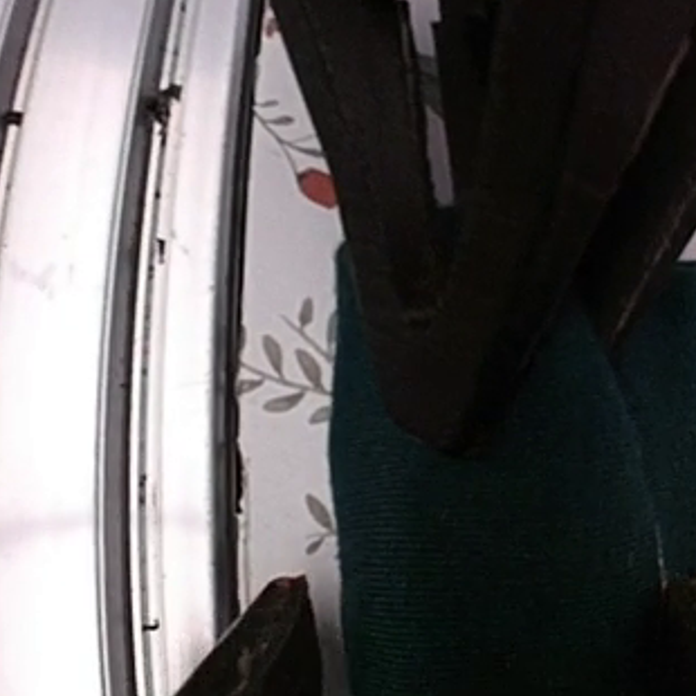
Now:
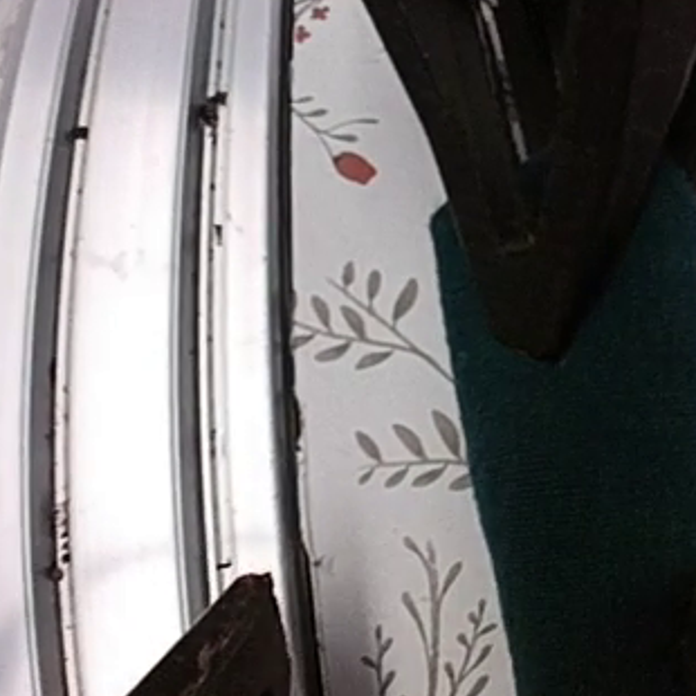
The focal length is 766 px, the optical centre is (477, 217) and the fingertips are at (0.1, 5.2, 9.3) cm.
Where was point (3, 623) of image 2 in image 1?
out of view
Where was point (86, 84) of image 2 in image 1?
[25, 61]
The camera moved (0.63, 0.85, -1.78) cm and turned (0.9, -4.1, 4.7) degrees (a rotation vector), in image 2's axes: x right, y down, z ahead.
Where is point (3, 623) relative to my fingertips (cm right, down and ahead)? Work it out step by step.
In image 1: out of view, so can't triangulate
Depth ≈ 10.4 cm
Right of the camera ≈ -8.4 cm
Down from the camera ≈ 7.1 cm
Offset = (right, down, depth) - fingertips = (-8.4, 7.1, 10.4) - (0.1, 5.2, 9.3) = (-8.5, 1.9, 1.1) cm
Between the fingers? no
